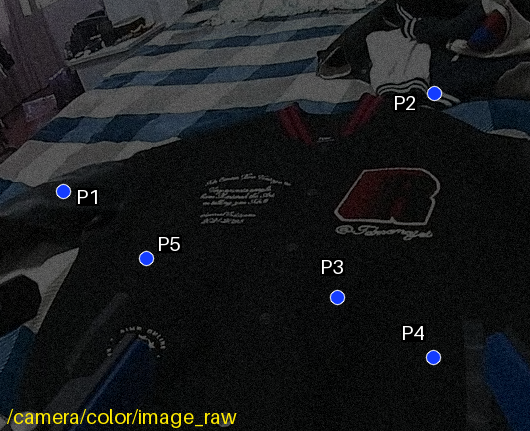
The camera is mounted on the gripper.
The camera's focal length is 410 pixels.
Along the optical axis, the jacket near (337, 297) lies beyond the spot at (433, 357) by 3.1 inches.
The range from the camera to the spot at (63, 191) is 22.7 inches.
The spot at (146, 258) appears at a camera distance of 20.0 inches.
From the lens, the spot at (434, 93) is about 26.7 inches away.
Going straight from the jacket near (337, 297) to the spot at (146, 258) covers 10.1 inches.
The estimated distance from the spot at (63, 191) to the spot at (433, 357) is 21.7 inches.
